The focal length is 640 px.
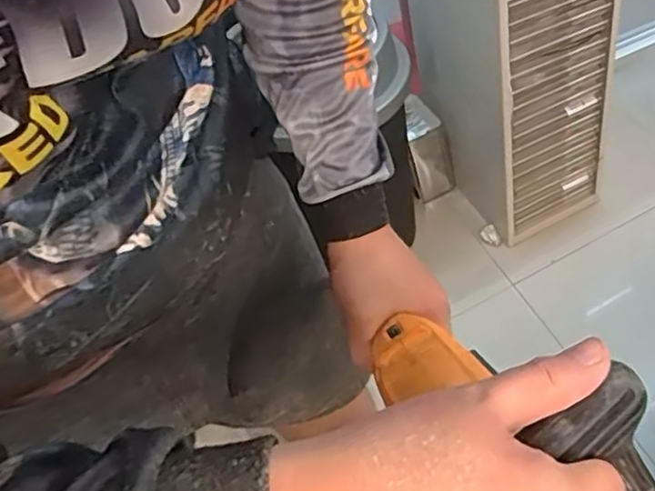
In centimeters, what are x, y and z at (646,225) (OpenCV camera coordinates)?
(77.8, -4.5, 145.2)

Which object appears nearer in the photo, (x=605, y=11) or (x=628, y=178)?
(x=605, y=11)

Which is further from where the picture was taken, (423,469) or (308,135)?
(308,135)

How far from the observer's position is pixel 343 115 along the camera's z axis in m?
0.50

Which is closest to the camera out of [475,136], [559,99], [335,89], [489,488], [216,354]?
[489,488]

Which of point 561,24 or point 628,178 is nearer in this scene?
point 561,24

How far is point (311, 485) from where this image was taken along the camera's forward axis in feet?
0.81

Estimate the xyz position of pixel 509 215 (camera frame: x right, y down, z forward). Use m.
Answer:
(0.424, -0.070, 1.427)

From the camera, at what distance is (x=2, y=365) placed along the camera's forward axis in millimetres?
385

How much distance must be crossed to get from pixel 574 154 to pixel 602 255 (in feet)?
0.92

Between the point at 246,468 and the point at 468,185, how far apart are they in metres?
1.38

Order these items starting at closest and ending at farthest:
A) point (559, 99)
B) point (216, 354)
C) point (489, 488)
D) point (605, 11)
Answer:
point (489, 488) < point (216, 354) < point (605, 11) < point (559, 99)

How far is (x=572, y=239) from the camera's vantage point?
150.1 centimetres

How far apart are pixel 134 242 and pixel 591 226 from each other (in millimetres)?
1344

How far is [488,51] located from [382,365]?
813 millimetres

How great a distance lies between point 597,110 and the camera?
1.29m

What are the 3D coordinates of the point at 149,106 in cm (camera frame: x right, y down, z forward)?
(-8.5, -7.0, 33.0)

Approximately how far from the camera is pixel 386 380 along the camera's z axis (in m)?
0.47

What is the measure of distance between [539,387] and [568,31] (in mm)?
1049

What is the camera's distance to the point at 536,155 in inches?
51.29

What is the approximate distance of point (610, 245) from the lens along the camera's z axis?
1.47m

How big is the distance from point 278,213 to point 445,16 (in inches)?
32.41

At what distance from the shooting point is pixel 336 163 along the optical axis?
0.51 m
